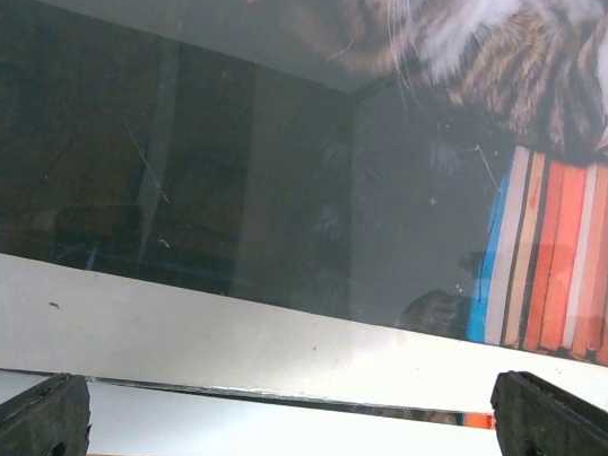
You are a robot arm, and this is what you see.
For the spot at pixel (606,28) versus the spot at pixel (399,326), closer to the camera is the spot at pixel (399,326).
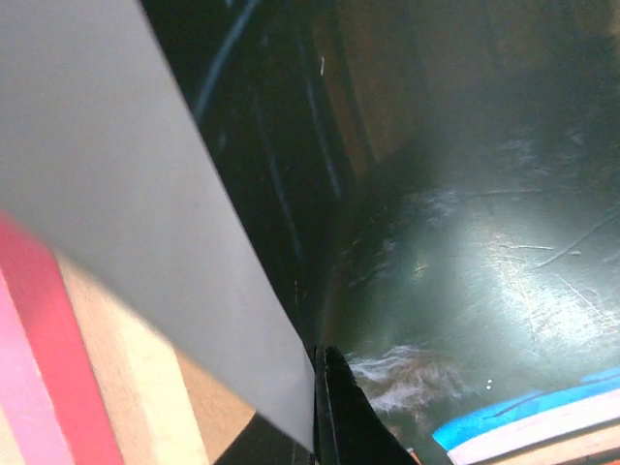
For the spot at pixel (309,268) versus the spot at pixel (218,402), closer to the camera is the spot at pixel (309,268).
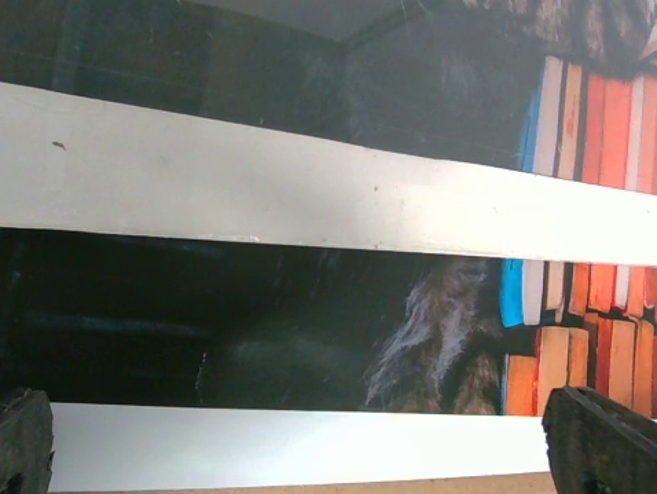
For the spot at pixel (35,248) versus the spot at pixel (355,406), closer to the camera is the spot at pixel (35,248).
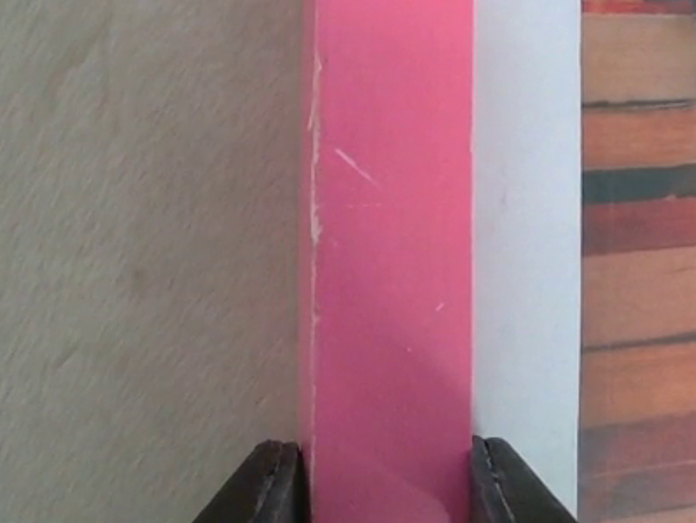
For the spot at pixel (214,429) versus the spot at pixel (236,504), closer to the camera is the spot at pixel (236,504).
